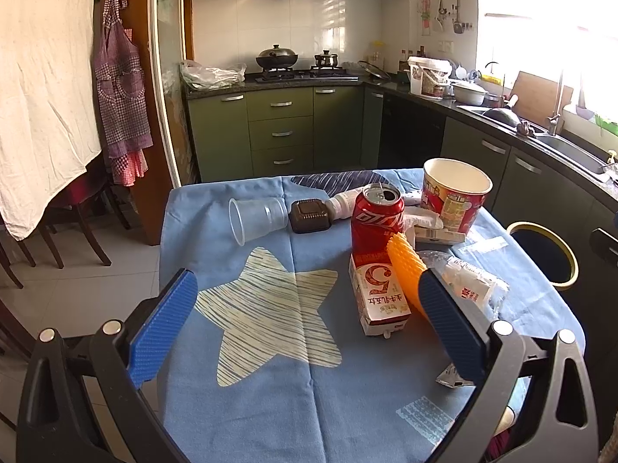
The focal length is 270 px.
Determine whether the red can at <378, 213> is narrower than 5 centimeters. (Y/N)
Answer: N
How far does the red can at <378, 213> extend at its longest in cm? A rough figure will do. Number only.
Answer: 11
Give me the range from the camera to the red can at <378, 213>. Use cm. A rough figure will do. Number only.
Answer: 33
